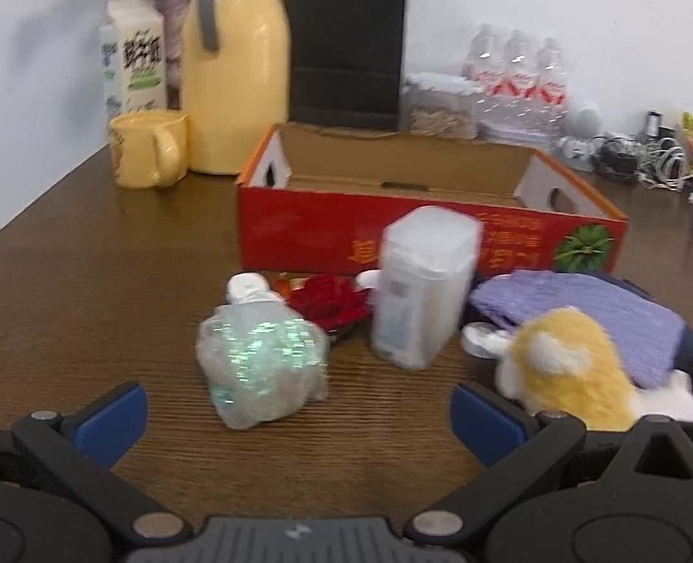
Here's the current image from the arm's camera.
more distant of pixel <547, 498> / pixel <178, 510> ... pixel <178, 510>
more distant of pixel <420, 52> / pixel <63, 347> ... pixel <420, 52>
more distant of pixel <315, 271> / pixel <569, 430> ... pixel <315, 271>
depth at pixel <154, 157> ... 50.2cm
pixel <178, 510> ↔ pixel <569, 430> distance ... 17.7cm
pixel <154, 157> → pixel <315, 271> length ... 28.1cm
